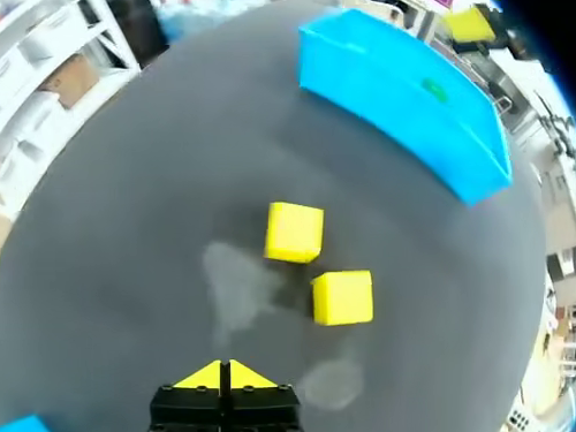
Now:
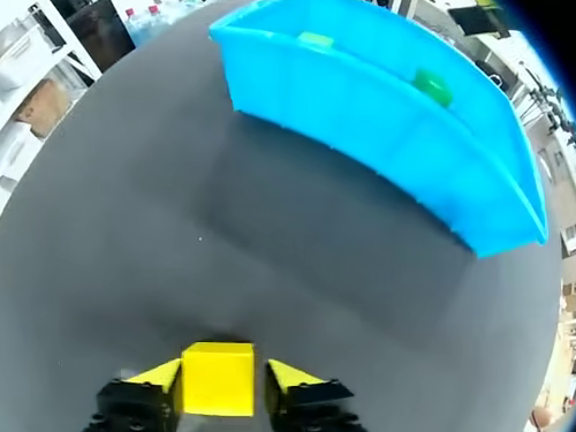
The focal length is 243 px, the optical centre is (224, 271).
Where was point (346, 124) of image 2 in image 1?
[377, 105]
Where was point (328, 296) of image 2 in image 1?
[367, 205]
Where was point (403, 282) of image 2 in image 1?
[414, 208]
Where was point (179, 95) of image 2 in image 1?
[255, 70]
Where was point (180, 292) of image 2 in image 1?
[267, 188]
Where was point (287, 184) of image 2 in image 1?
[337, 137]
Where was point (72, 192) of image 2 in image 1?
[165, 120]
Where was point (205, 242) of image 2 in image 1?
[286, 160]
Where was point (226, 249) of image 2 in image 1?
[300, 166]
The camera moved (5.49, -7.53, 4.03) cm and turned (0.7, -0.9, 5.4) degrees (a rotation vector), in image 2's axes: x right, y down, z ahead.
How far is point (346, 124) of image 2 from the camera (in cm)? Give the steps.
Same point in image 1: (377, 105)
Lens distortion: too large to triangulate
Estimated depth ~ 10.3 cm
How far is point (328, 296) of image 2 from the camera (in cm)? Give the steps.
Same point in image 1: (367, 205)
Lens distortion: too large to triangulate
Estimated depth ~ 12.4 cm
